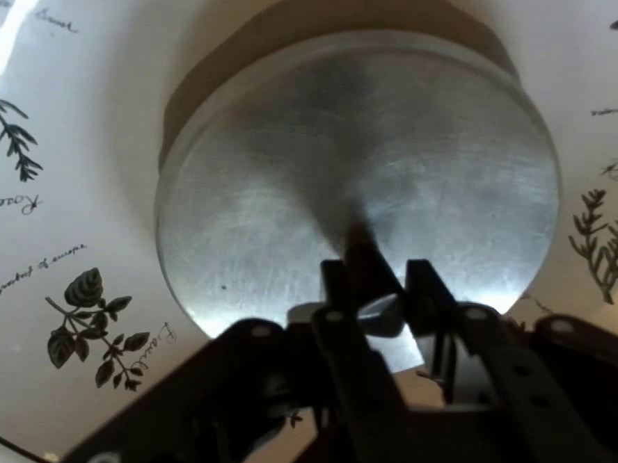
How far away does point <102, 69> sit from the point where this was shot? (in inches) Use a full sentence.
The distance between the lens and point <102, 69> is 6.7 inches.

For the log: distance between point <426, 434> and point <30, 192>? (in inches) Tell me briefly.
Straight-line distance, point <426, 434> to point <30, 192>: 6.5 inches.

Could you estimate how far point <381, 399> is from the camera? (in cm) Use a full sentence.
Point <381, 399> sits 9.0 centimetres from the camera.

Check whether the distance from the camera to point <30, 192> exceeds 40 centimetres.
no

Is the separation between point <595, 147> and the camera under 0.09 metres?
no

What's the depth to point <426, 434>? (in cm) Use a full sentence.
In this image, the depth of point <426, 434> is roughly 8.8 centimetres.

